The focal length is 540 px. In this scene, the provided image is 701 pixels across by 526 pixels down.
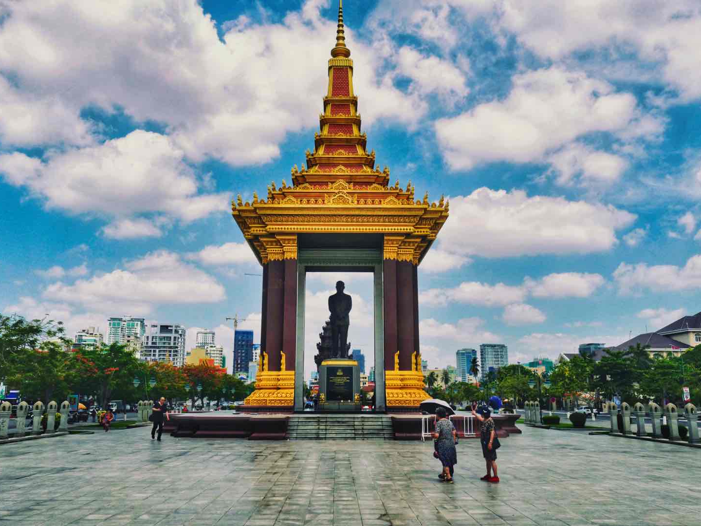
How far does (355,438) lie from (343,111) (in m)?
22.8

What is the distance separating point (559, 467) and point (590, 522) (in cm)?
728

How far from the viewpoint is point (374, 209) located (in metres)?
31.5

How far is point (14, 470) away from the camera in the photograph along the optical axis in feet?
49.8

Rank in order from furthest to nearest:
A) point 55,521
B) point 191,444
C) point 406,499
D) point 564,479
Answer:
point 191,444 → point 564,479 → point 406,499 → point 55,521

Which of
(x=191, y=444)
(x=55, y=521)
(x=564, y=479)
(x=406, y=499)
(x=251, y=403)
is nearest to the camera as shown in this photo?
(x=55, y=521)

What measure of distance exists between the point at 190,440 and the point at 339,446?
7510mm

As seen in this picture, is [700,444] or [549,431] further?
[549,431]

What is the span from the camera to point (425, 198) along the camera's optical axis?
108ft

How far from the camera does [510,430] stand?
96.1ft

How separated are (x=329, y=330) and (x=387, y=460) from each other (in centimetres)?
2591

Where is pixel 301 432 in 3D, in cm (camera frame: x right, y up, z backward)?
(-230, -793, -2544)

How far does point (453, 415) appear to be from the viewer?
27.1m

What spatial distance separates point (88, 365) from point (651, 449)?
206 feet

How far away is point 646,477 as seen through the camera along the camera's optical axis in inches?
574

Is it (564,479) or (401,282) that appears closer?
(564,479)

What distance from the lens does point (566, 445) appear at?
78.3 feet

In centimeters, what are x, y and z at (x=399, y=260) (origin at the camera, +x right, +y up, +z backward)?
(292, 17, -3224)

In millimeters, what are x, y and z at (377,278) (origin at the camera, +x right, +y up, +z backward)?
(1707, -962, -34564)

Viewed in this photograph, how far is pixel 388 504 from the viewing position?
10.8 metres

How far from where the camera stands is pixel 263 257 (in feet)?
113

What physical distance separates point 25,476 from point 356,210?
69.9ft

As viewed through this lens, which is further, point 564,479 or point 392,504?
point 564,479
